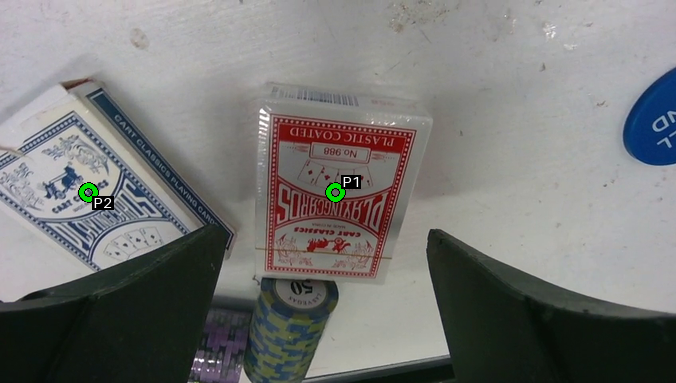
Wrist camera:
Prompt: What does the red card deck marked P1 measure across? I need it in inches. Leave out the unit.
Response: 2.5

